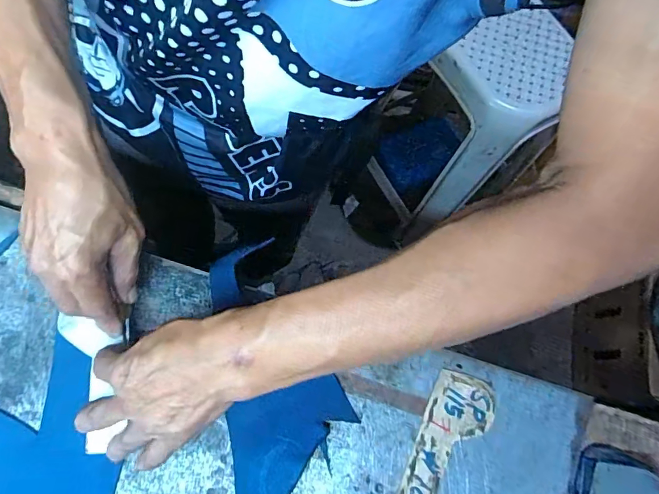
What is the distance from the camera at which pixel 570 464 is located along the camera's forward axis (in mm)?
386

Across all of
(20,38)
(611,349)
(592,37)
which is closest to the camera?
(592,37)

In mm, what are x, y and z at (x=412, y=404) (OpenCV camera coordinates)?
(71, 138, 385)

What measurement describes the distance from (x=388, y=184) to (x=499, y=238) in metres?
1.099

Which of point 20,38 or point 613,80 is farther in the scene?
point 20,38

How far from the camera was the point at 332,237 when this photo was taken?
1.371 metres

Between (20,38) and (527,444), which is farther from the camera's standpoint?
(527,444)

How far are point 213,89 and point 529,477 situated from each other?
41.6 centimetres

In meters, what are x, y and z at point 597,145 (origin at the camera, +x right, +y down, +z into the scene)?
(0.112, -0.043, 0.189)

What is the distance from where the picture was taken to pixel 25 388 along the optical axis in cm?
34.4

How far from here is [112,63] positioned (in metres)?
0.435

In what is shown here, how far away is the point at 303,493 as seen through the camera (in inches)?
14.14

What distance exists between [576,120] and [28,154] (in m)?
0.314

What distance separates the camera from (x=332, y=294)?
240 mm

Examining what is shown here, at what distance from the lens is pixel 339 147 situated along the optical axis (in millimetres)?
1387

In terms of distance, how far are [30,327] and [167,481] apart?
175mm

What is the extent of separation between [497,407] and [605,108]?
0.291 m

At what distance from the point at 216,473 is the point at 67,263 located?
21.1cm

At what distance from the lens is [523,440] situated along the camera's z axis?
0.388 metres

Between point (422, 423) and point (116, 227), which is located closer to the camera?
point (116, 227)

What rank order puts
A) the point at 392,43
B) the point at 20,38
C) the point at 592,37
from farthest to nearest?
the point at 20,38 > the point at 392,43 > the point at 592,37

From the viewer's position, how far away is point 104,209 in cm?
27.9

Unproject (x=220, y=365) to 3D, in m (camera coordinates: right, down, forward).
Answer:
(-0.067, 0.072, 0.258)
